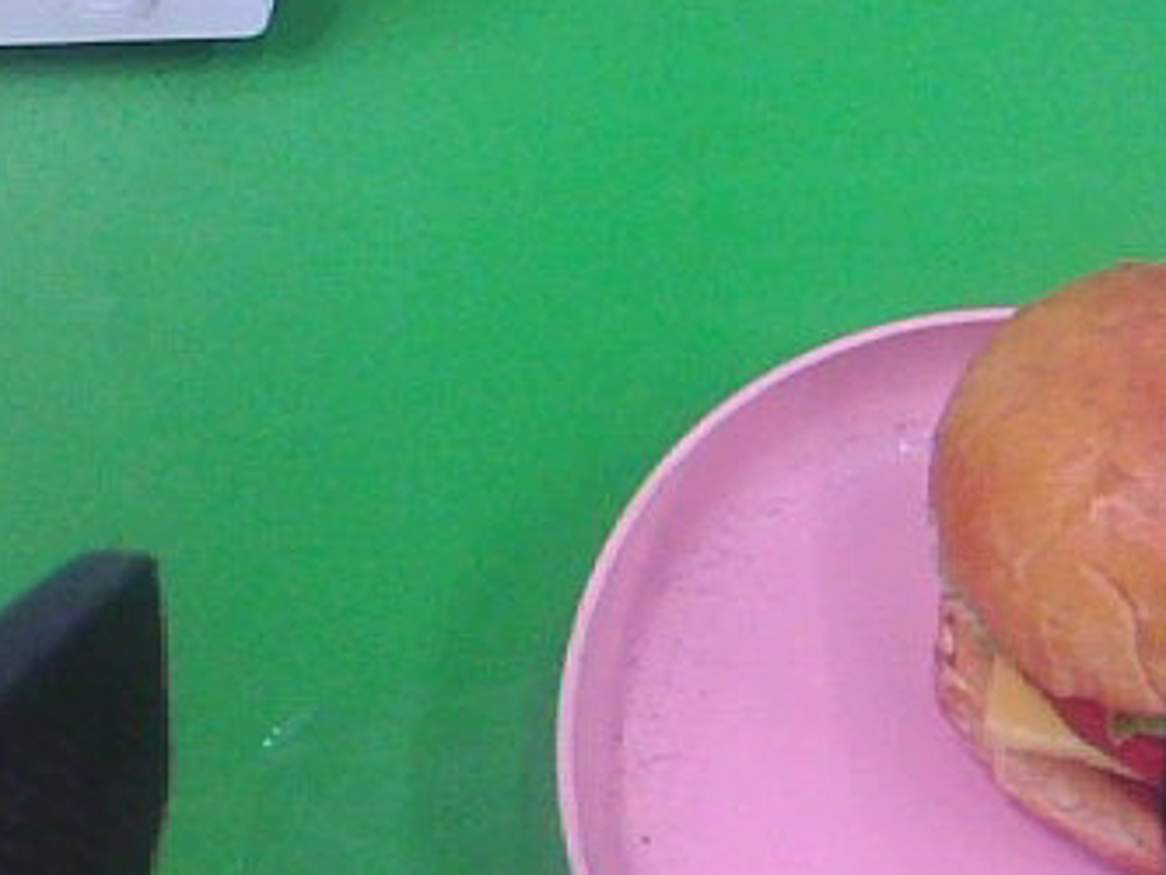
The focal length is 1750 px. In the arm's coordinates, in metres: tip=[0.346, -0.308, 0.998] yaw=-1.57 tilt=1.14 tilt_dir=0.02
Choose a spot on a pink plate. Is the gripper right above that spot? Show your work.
Pink plate: at (754, 789)
Spot straight below the gripper: below the picture
Error right in the picture ≈ 0.010 m
Error up in the picture ≈ 0.112 m
Picture right, in the arm's axes = (cos(yaw), sin(yaw)) = (cos(-1.57), sin(-1.57)) = (0.001, -1.000)
Picture up, in the arm's axes = (-sin(yaw), cos(yaw)) = (1.000, 0.001)
Move = error right × picture right + error up × picture up = 0.010 × (0.001, -1.000) + 0.112 × (1.000, 0.001) = (0.112, -0.010) m
New position = tip + move = (0.346, -0.308) + (0.112, -0.010) = (0.458, -0.318) m
Distance to move = √(0.112² + (-0.010)²) = 0.112 m
Lined up (within 0.02 m)? 0.112 ≥ 0.02, so no
